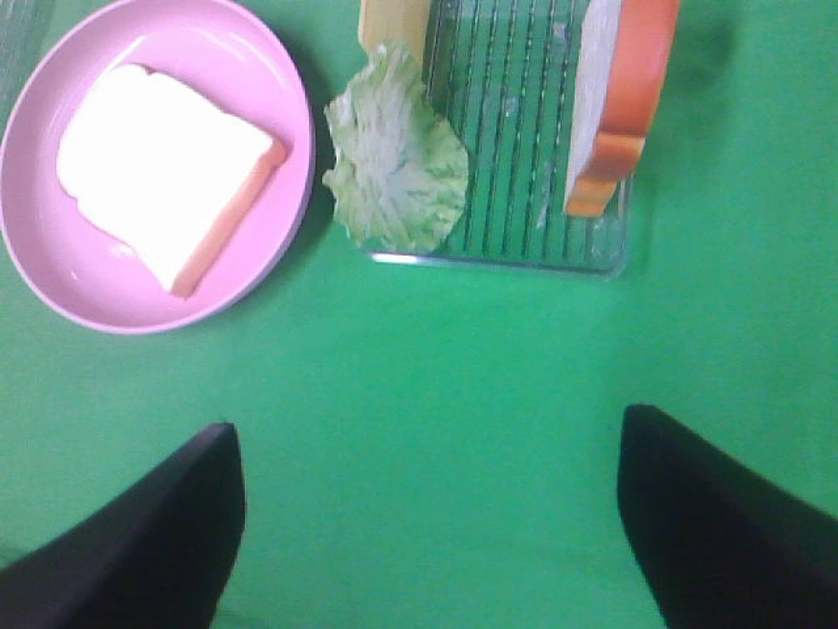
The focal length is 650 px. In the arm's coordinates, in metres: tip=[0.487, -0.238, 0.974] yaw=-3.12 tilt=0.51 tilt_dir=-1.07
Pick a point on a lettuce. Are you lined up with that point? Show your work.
Lettuce: pixel (397, 182)
Going straight down, the gripper lands at: (518, 386)
Offset right in the image ≈ -0.062 m
Offset up in the image ≈ 0.108 m
Image right, in the arm's axes = (cos(yaw), sin(yaw)) = (cos(-3.12), sin(-3.12)) = (-1.000, -0.022)
Image up, in the arm's axes = (-sin(yaw), cos(yaw)) = (0.022, -1.000)
Move = offset right × image right + offset up × image up = -0.062 × (-1.000, -0.022) + 0.108 × (0.022, -1.000) = (0.064, -0.107) m
Target = tip + move = (0.487, -0.238) + (0.064, -0.107) = (0.551, -0.345) m
Length of the move = √(0.064² + (-0.107)²) = 0.125 m
Lined up (within 0.02 m)? 0.125 ≥ 0.02, so no
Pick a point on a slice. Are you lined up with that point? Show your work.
Slice: pixel (161, 169)
Going straight down, the gripper lands at: (518, 386)
Offset right in the image ≈ -0.203 m
Offset up in the image ≈ 0.123 m
Image right, in the arm's axes = (cos(yaw), sin(yaw)) = (cos(-3.12), sin(-3.12)) = (-1.000, -0.022)
Image up, in the arm's axes = (-sin(yaw), cos(yaw)) = (0.022, -1.000)
Move = offset right × image right + offset up × image up = -0.203 × (-1.000, -0.022) + 0.123 × (0.022, -1.000) = (0.206, -0.119) m
Target = tip + move = (0.487, -0.238) + (0.206, -0.119) = (0.693, -0.357) m
Length of the move = √(0.206² + (-0.119)²) = 0.238 m
Lined up (within 0.02 m)? 0.238 ≥ 0.02, so no
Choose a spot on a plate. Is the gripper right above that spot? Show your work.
Plate: pixel (211, 45)
Going straight down, the gripper lands at: (518, 386)
Offset right in the image ≈ -0.191 m
Offset up in the image ≈ 0.210 m
Image right, in the arm's axes = (cos(yaw), sin(yaw)) = (cos(-3.12), sin(-3.12)) = (-1.000, -0.022)
Image up, in the arm's axes = (-sin(yaw), cos(yaw)) = (0.022, -1.000)
Move = offset right × image right + offset up × image up = -0.191 × (-1.000, -0.022) + 0.210 × (0.022, -1.000) = (0.196, -0.206) m
Target = tip + move = (0.487, -0.238) + (0.196, -0.206) = (0.683, -0.444) m
Length of the move = √(0.196² + (-0.206)²) = 0.284 m
Lined up (within 0.02 m)? 0.284 ≥ 0.02, so no
